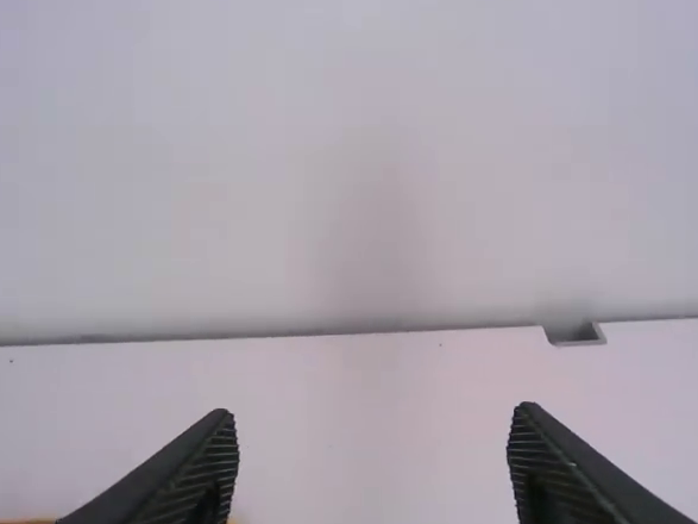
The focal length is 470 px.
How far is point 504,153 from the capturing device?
0.410 m

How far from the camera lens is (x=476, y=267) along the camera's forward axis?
0.505m

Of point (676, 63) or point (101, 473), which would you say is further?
point (101, 473)

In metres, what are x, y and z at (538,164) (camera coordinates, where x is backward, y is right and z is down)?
(-0.419, 0.174, -0.089)

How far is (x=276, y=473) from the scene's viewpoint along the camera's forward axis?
42.7cm

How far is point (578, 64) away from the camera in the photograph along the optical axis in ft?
1.174

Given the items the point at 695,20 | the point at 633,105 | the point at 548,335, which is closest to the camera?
the point at 695,20

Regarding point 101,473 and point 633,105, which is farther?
point 101,473

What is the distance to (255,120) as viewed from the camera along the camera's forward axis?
392 mm

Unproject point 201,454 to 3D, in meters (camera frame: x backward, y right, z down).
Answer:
(-0.076, -0.024, 0.031)

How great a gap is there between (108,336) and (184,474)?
0.577 m

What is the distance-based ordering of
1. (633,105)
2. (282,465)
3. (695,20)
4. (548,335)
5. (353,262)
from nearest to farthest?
(695,20) < (633,105) < (282,465) < (353,262) < (548,335)

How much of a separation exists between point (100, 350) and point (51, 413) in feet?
0.268

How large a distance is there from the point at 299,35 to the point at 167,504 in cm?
34.7

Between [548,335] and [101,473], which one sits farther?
[548,335]

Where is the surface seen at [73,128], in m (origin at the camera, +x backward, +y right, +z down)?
(-0.397, -0.230, -0.112)

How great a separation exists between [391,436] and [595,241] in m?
0.293

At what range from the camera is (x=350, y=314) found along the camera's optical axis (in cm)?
55.3

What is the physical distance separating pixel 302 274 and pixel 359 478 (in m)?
0.213

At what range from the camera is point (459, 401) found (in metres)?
0.470

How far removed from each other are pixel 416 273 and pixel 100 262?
0.337 m

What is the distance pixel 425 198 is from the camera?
44.5cm

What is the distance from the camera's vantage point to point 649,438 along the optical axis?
428mm
